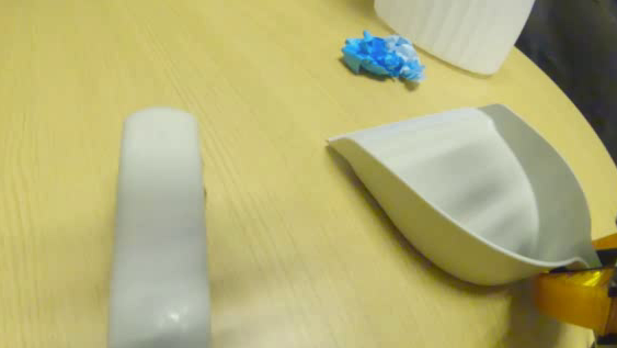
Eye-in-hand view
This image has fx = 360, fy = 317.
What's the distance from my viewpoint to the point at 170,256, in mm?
roughly 111 mm

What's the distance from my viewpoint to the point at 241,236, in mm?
roughly 186 mm

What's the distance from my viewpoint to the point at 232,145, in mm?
roughly 225 mm

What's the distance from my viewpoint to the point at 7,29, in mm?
roughly 257 mm

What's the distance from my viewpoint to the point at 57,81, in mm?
roughly 221 mm

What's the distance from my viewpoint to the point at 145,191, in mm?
roughly 122 mm

